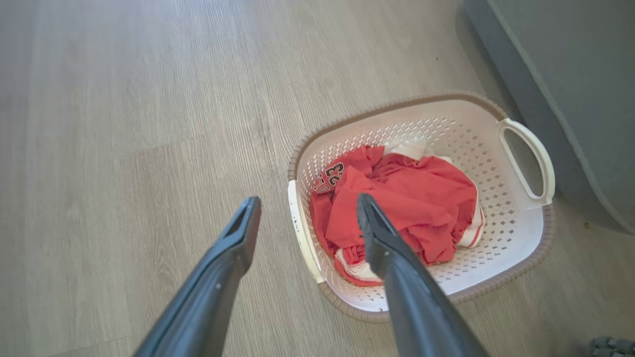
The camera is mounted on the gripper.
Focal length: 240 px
<question>is the spot at (83,136) closer than 1000 mm to the camera
Write 1 for yes and 0 for no.</question>
<answer>1</answer>
<question>Measure the spot at (473,224) to the spot at (83,136), straight line. (Unit: mm)</question>
<answer>744 mm</answer>
<question>How far is the spot at (473,224) from where the picture was taken? (Unit: mm)</question>
<answer>362 mm</answer>
<question>What's nearer the camera in this picture, the spot at (489,194) or the spot at (240,19)?</question>
<answer>The spot at (489,194)</answer>
